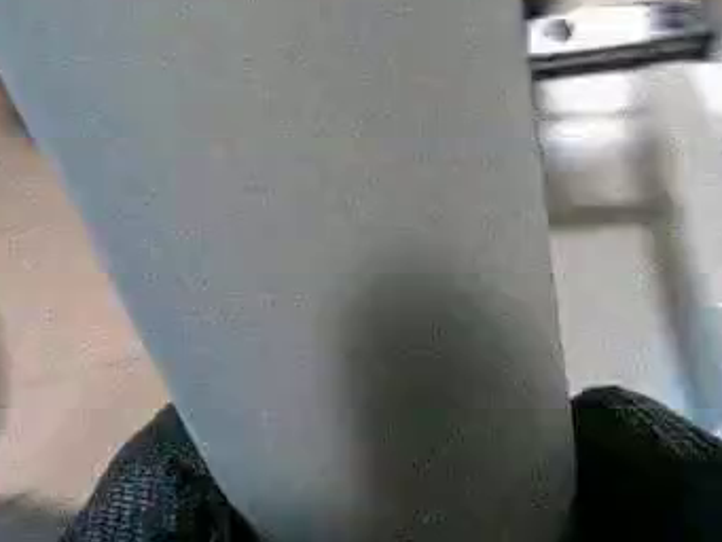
Estimate depth: the spot @ x=303, y=151.
~2.6 inches
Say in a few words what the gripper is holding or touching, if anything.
Apparently a flat grey panel
Looking at this photo, what's the depth of the surface at x=157, y=113?
~2.5 inches
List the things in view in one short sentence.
There is a flat grey panel, two dark textured gripper fingertips, a tan surface on the left and blurry pale and dark shapes on the right.
Checking: how far is the surface at x=153, y=77 from my camera right now?
~2.5 inches
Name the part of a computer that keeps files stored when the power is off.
The storage drive, such as an SSD
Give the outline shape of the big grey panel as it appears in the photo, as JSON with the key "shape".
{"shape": "tapered quadrilateral"}
